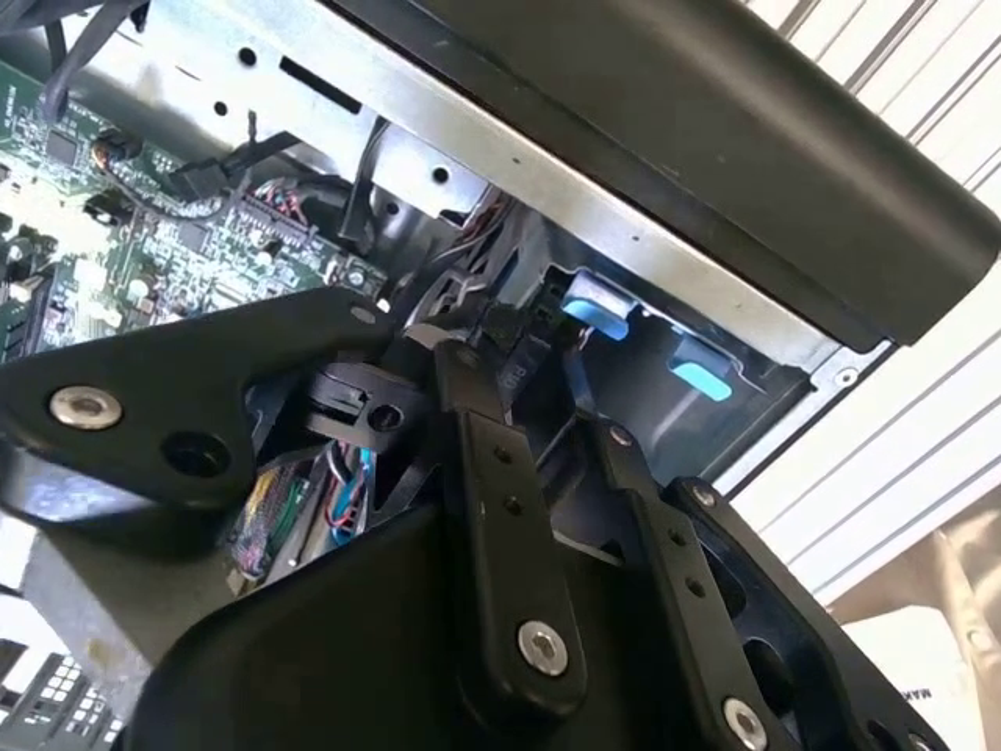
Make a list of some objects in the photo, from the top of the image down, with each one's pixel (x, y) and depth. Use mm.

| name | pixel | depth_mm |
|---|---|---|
| multicolored wire bundle | [276, 193] | 263 |
| green circuit board | [96, 279] | 289 |
| multicolored wire bundle | [265, 523] | 274 |

